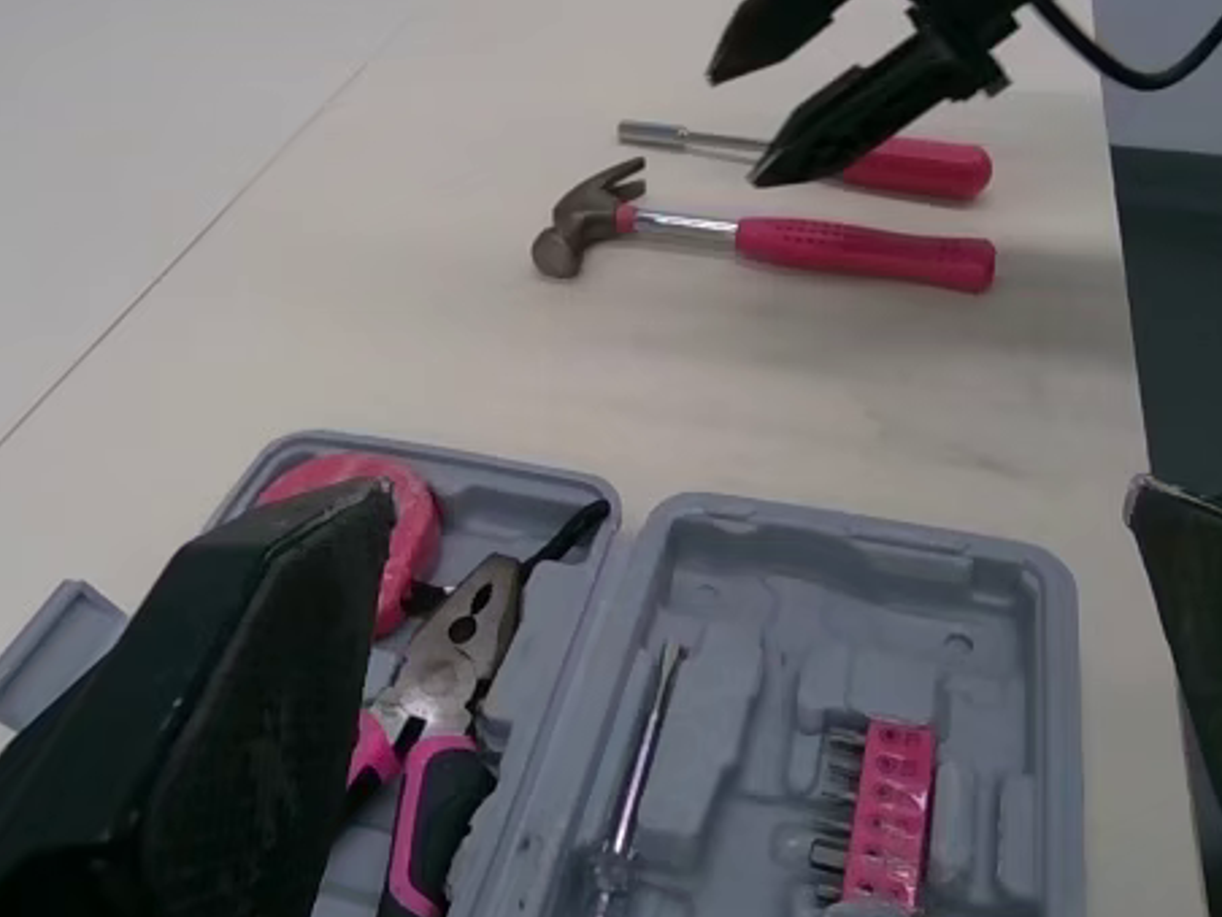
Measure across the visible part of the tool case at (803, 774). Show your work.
Physical span ≈ 13.6 cm
Edges: (501, 774), (1080, 774)
Span in the image = 1080 - 501 = 579 px
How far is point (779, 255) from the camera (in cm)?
41.6
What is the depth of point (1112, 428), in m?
0.35
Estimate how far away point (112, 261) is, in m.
0.45
